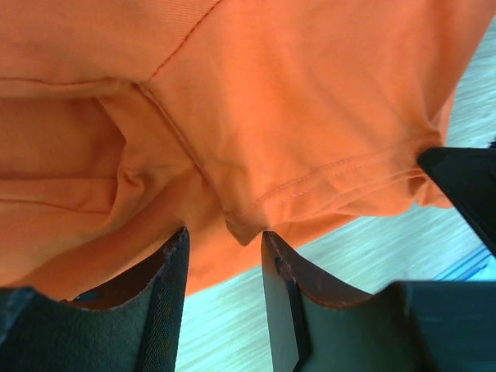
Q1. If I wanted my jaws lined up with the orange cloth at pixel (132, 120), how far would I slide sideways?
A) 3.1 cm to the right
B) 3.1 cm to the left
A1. B) 3.1 cm to the left

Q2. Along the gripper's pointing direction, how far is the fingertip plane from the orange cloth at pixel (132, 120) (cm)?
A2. 0.7 cm

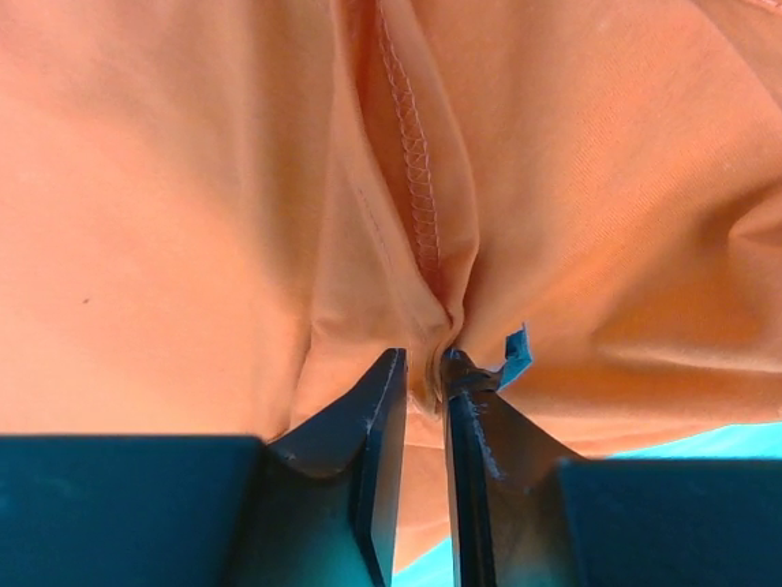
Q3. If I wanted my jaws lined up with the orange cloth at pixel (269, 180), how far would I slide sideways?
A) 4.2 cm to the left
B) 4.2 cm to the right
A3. A) 4.2 cm to the left

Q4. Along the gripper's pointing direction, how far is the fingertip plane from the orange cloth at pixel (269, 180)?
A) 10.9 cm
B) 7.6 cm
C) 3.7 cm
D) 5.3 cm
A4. C) 3.7 cm

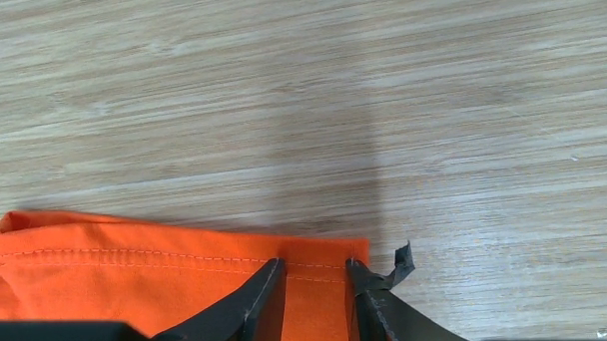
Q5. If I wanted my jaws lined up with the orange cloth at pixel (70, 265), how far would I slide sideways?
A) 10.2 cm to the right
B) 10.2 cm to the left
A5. B) 10.2 cm to the left

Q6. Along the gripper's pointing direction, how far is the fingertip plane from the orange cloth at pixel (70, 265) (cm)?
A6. 0.7 cm

